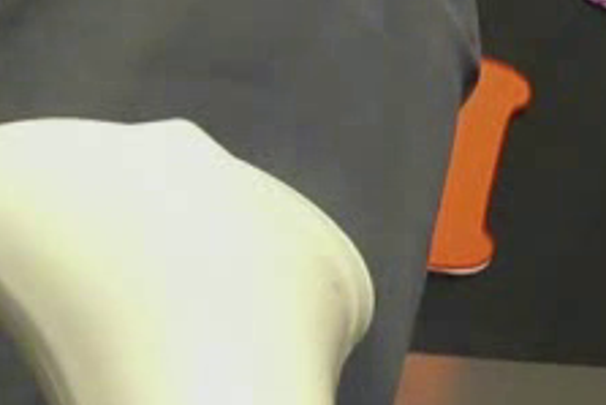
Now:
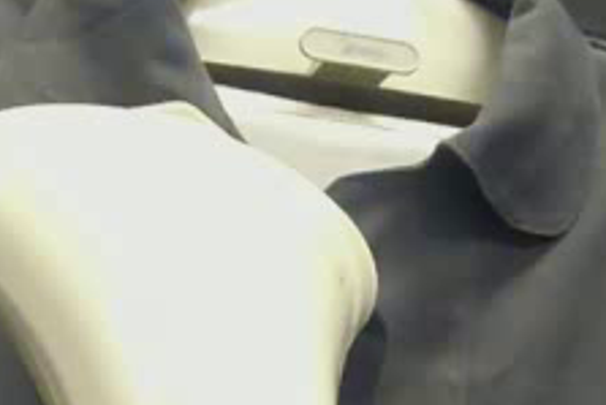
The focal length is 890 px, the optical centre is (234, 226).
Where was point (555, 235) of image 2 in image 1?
out of view
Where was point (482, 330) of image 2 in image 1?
out of view
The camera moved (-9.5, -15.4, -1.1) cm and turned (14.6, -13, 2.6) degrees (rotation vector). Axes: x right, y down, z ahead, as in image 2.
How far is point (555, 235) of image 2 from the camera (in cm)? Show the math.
Match in image 1: out of view, so can't triangulate
Estimated depth ~ 35.7 cm
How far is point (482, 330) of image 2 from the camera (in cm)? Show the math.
Match in image 1: out of view, so can't triangulate
Estimated depth ~ 34.1 cm
